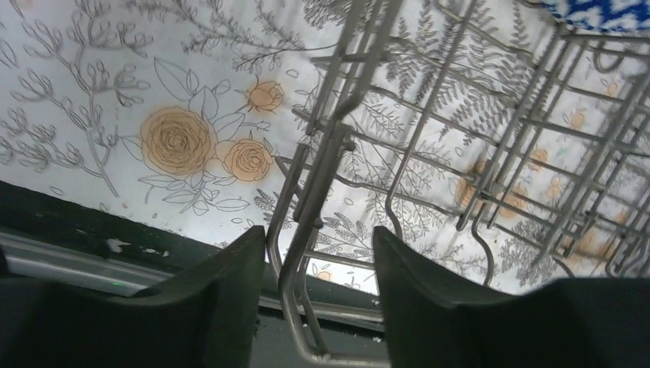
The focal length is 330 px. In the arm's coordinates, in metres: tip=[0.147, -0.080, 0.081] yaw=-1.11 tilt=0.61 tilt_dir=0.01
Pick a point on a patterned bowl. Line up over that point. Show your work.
Patterned bowl: pixel (612, 18)
Where the gripper would land: (292, 184)
Offset right in the image ≈ 0.162 m
Offset up in the image ≈ 0.095 m
Image right, in the arm's axes = (cos(yaw), sin(yaw)) = (cos(-1.11), sin(-1.11)) = (0.445, -0.896)
Image up, in the arm's axes = (-sin(yaw), cos(yaw)) = (0.896, 0.445)
Move = offset right · image right + offset up · image up = 0.162 · (0.445, -0.896) + 0.095 · (0.896, 0.445) = (0.157, -0.103) m
Goal = tip + move = (0.147, -0.080) + (0.157, -0.103) = (0.304, -0.183) m
Distance to move = √(0.157² + (-0.103)²) = 0.188 m
Lined up before the move (within 0.02 m)? 0.188 ≥ 0.02, so no
